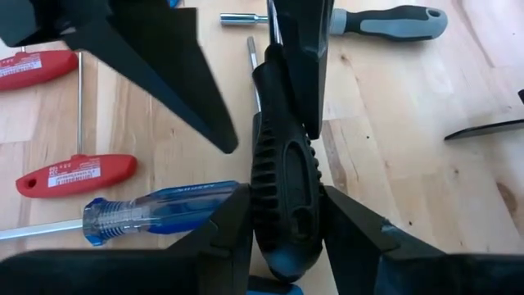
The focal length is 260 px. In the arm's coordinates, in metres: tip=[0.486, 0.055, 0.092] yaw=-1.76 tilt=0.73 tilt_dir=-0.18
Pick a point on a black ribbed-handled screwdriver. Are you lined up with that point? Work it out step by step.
Black ribbed-handled screwdriver: at (282, 192)
Where the gripper would land if it went straight down: (288, 192)
Gap right in the picture ≈ -0.004 m
Gap up in the picture ≈ -0.004 m
Picture right, in the arm's axes = (cos(yaw), sin(yaw)) = (cos(-1.76), sin(-1.76)) = (-0.188, -0.982)
Picture up, in the arm's axes = (-sin(yaw), cos(yaw)) = (0.982, -0.188)
Move = gap right * picture right + gap up * picture up = -0.004 * (-0.188, -0.982) + (-0.004) * (0.982, -0.188) = (-0.003, 0.005) m
New position = tip + move = (0.486, 0.055) + (-0.003, 0.005) = (0.483, 0.060) m
Length of the move = sqrt((-0.003)^2 + 0.005^2) = 0.006 m
Lined up (within 0.02 m)? 0.006 < 0.02, so yes
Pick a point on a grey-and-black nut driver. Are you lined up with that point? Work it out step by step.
Grey-and-black nut driver: at (385, 23)
Where the gripper would land if it went straight down: (288, 192)
Gap right in the picture ≈ 0.094 m
Gap up in the picture ≈ 0.163 m
Picture right, in the arm's axes = (cos(yaw), sin(yaw)) = (cos(-1.76), sin(-1.76)) = (-0.188, -0.982)
Picture up, in the arm's axes = (-sin(yaw), cos(yaw)) = (0.982, -0.188)
Move = gap right * picture right + gap up * picture up = 0.094 * (-0.188, -0.982) + 0.163 * (0.982, -0.188) = (0.142, -0.123) m
New position = tip + move = (0.486, 0.055) + (0.142, -0.123) = (0.628, -0.068) m
Length of the move = sqrt(0.142^2 + (-0.123)^2) = 0.188 m
Lined up (within 0.02 m)? 0.188 >= 0.02, so no
